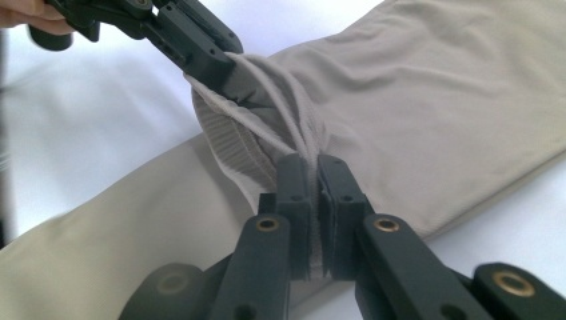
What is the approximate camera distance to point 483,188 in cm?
15.3

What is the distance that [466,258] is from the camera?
0.472 ft

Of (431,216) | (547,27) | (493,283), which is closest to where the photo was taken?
(493,283)

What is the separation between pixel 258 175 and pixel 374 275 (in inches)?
3.92

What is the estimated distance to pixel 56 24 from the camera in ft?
0.589

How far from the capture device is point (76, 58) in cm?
27.9

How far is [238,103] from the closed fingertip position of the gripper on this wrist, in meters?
0.072

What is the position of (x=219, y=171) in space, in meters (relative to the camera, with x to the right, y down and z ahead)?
(-0.040, 0.007, 0.185)

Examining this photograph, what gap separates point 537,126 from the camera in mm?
177

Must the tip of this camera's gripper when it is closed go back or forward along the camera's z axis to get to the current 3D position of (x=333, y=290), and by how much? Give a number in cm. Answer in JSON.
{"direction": "forward", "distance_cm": 3.1}

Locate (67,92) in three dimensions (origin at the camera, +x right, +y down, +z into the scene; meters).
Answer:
(-0.187, -0.058, 0.250)

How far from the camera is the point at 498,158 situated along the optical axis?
0.165 m

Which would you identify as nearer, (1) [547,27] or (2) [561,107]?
(2) [561,107]

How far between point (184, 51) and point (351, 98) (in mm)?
111

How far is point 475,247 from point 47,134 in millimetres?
300

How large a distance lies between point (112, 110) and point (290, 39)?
0.162 meters

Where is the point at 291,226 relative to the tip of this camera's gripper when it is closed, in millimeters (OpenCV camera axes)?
(-7, 10, -39)

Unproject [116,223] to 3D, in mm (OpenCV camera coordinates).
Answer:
(-100, 39, 175)

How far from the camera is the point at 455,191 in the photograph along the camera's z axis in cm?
15.2

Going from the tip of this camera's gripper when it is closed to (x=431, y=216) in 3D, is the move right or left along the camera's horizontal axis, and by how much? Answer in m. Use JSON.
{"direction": "right", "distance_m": 0.065}

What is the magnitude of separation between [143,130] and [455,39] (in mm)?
252

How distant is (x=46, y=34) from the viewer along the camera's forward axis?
18.9cm

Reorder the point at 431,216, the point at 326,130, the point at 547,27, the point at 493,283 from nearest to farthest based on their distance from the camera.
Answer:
the point at 493,283 < the point at 431,216 < the point at 326,130 < the point at 547,27

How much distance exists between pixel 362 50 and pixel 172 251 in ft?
0.636

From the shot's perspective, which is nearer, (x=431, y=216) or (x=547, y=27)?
(x=431, y=216)

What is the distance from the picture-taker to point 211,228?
0.535 ft

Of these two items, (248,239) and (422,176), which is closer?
(248,239)
